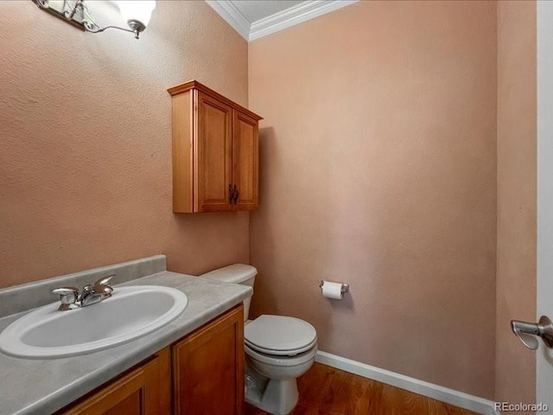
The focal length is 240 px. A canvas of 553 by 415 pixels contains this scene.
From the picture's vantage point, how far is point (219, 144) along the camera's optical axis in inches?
58.5

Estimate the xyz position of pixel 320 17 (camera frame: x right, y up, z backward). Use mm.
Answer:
(332, 1414, -1767)

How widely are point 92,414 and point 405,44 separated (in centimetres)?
220

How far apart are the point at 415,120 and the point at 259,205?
1.28m

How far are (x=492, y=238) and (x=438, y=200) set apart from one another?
34cm

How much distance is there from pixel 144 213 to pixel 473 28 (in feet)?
6.97

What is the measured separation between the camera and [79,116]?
39.9 inches

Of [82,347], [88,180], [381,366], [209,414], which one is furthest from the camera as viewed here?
[381,366]

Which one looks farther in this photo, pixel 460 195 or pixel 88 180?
pixel 460 195

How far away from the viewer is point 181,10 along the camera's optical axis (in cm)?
148

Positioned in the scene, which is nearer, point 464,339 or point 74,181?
point 74,181

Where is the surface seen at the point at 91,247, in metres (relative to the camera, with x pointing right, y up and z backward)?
(-0.83, -0.18, -1.06)

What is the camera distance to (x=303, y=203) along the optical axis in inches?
73.1

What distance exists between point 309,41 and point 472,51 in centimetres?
105

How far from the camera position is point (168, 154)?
138 centimetres

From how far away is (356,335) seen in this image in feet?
5.58

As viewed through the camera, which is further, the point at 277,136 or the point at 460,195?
the point at 277,136

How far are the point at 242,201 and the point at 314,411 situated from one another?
4.49 feet

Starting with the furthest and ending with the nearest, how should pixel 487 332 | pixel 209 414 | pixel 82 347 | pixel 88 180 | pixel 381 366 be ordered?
pixel 381 366 > pixel 487 332 > pixel 88 180 > pixel 209 414 > pixel 82 347

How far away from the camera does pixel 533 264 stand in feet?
2.85

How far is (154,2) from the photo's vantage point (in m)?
1.06

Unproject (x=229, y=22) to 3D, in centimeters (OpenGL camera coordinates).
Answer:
(-37, 143, -184)

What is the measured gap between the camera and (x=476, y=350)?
1.39 meters
